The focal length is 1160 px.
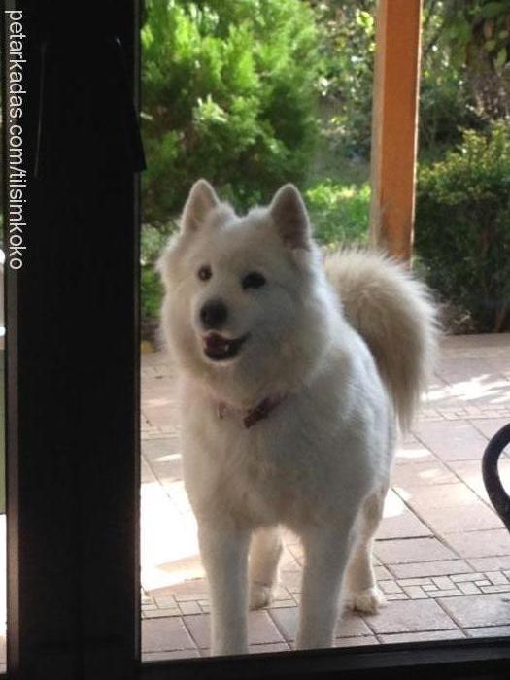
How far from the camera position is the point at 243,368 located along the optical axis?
78.7 inches

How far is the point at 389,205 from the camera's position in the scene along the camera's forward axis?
11.6ft

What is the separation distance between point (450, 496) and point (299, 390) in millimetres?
1137

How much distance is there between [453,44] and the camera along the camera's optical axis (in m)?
3.40

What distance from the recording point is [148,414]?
318cm

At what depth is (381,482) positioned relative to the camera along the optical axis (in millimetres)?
2271

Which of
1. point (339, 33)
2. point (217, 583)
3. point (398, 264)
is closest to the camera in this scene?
point (217, 583)

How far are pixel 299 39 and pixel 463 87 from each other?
576 millimetres

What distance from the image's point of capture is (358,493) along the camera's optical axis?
2100mm

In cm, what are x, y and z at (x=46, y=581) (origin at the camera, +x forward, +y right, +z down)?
(187, -34, 39)

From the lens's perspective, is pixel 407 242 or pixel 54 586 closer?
pixel 54 586

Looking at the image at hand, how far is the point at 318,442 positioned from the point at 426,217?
228 cm

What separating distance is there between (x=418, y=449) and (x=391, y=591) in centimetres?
85

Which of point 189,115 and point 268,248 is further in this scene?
point 189,115

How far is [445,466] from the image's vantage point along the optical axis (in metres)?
3.23

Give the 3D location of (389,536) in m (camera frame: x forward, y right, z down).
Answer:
(2.82, 0.33, 0.48)

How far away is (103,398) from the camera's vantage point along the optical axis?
1.81 m

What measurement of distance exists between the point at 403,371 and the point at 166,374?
1.70ft

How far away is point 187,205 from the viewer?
2062 millimetres

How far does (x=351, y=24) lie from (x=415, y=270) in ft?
2.81

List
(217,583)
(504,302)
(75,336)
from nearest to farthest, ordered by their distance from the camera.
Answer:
(75,336)
(217,583)
(504,302)

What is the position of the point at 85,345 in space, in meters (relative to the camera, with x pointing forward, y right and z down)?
(1.78, -0.26, 0.01)

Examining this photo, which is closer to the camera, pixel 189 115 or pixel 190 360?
pixel 190 360
